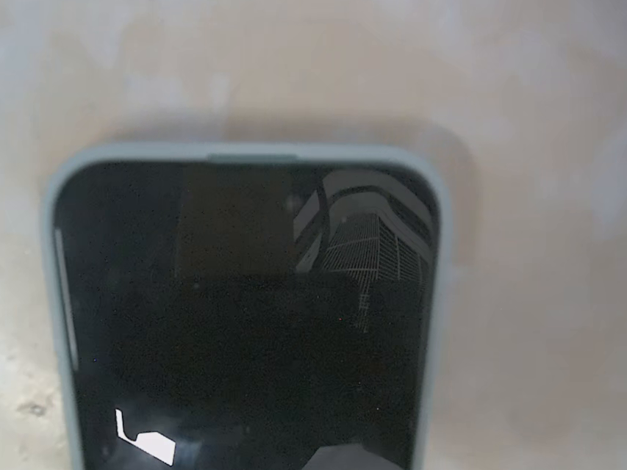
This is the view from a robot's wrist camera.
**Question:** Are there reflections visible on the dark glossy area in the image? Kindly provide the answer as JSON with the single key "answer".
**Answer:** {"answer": "yes"}

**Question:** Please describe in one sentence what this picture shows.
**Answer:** The picture shows the upper part of a smartphone with a dark, reflective screen and a pale grey-green case, lying on a mottled beige surface.

**Question:** How far away does the phone at (245, 369) sit from the point where this was shot (millimetres)?
**Answer:** 101 millimeters

**Question:** What distance separates the phone at (245, 369) from pixel (169, 424) (millimetres)?
**Answer:** 21 millimeters

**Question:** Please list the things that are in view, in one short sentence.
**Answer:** A smartphone in a case and a mottled beige surface are in view.

